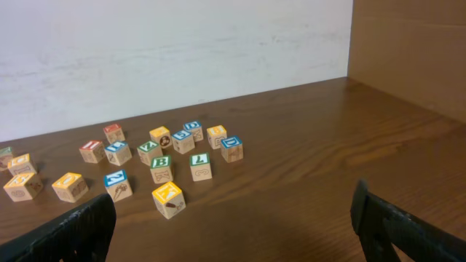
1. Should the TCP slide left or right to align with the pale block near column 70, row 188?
left
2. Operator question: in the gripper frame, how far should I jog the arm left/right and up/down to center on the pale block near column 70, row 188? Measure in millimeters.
232 left; 145 down
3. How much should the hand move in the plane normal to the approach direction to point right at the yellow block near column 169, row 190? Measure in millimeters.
82 left; 130 down
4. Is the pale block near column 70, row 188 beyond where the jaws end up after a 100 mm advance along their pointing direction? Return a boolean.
true
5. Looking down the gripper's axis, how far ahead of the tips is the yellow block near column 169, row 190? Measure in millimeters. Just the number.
177
